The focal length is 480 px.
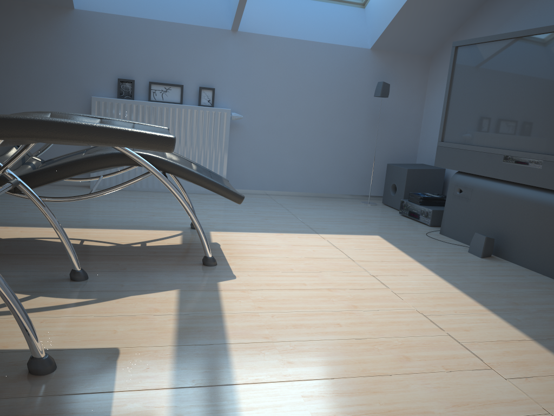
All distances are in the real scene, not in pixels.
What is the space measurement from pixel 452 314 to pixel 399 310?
9.0 inches

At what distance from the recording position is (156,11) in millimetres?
4224

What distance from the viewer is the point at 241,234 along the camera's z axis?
3.12 meters

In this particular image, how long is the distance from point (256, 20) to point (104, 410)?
397 centimetres

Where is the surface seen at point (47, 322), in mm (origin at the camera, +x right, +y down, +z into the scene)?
(-800, 400, 1675)

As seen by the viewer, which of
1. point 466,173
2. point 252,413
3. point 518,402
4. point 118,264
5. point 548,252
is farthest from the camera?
point 466,173

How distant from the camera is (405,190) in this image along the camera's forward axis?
443cm

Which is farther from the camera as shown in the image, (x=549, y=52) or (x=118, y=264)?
(x=549, y=52)

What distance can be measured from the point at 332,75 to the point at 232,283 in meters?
3.06

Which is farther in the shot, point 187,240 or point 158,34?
point 158,34

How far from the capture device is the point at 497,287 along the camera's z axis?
8.25 ft

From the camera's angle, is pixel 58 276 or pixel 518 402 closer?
pixel 518 402

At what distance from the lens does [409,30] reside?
4.47 m

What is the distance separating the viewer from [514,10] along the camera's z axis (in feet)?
12.5

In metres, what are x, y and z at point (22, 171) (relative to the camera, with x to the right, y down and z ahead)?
(-1.31, -0.19, 2.48)

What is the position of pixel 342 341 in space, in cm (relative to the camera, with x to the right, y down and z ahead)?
(24, 48, 173)

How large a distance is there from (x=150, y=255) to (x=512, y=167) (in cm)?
232

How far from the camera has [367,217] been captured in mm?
4076

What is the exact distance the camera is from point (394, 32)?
14.8 ft

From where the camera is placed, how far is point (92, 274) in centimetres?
218

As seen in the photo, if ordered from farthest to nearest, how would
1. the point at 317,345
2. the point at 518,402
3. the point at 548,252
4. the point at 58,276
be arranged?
the point at 548,252 > the point at 58,276 > the point at 317,345 > the point at 518,402

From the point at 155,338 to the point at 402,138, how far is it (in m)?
3.98

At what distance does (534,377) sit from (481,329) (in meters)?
0.37
